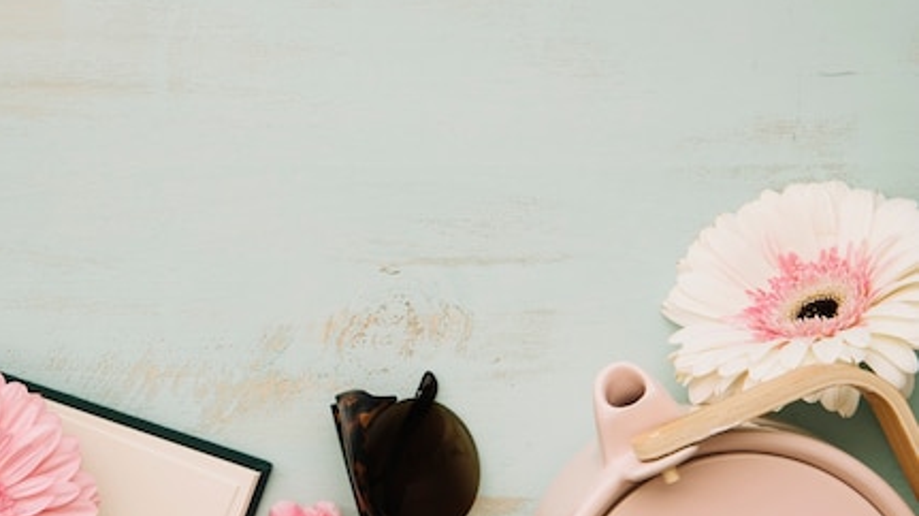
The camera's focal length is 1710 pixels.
Need depth of the sunglasses lens at column 423, row 470 from the camera. I need it in metres.
around 0.576m

Tell me the distance between the camera and the teapot spout. I need it in metres.
around 0.542m

Depth reading at pixel column 348, row 15, in metres?
around 0.601m

The teapot spout at column 632, row 418 to the sunglasses lens at column 423, row 470, how far, in metres?
around 0.075m

Let me know the depth of pixel column 446, row 173. I need it in metres.
around 0.601m

Looking at this photo, what's the depth of pixel column 913, row 35, in metres?
around 0.601m

